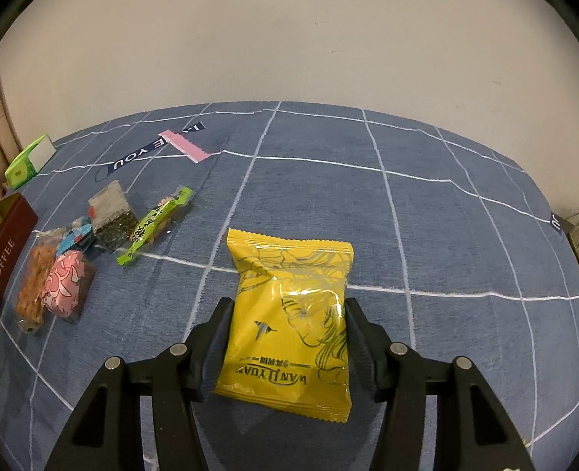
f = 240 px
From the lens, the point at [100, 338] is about 104 mm away.
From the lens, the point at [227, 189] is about 188 mm away.
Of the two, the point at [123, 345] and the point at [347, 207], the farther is the point at [347, 207].
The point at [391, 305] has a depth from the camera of 125 mm.
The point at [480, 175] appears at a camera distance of 225 mm.
